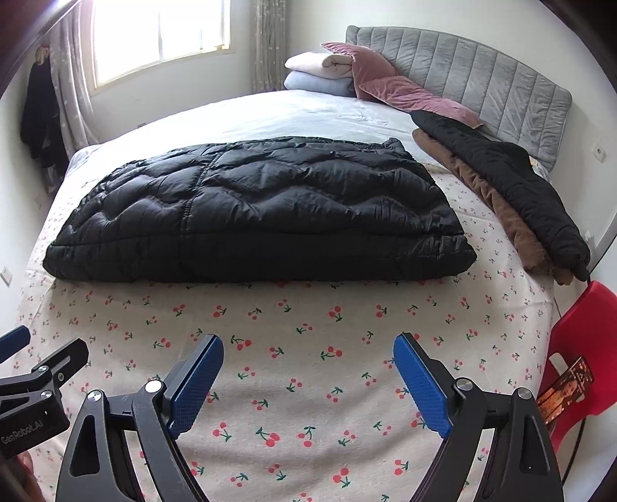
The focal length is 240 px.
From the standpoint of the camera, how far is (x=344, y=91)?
114.0 cm

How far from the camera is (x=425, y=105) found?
0.91 metres

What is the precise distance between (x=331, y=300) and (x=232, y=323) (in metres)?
0.10

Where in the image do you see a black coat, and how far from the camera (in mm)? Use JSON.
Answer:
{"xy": [501, 178], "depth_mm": 302}

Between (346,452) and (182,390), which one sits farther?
(346,452)

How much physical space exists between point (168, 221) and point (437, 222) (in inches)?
10.97

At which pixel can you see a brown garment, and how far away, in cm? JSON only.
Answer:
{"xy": [497, 208], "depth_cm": 33.5}

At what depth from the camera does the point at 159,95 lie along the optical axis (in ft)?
4.65

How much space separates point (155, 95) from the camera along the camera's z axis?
1.38 meters

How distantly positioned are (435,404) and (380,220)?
0.584 feet

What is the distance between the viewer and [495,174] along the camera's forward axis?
31.2 cm

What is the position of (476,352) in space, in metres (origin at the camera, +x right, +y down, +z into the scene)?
(0.173, 0.085, 0.194)

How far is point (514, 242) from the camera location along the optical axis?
0.30 m

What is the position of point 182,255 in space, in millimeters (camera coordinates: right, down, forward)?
(-123, -15, 208)

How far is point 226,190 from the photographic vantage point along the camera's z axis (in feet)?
0.73

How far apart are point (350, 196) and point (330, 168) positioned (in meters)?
0.04

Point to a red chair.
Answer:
[579, 347]

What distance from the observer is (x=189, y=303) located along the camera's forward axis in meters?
0.22

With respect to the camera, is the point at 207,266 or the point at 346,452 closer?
the point at 346,452

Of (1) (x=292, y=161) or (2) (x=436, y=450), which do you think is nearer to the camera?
(2) (x=436, y=450)

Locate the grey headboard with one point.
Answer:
(481,73)
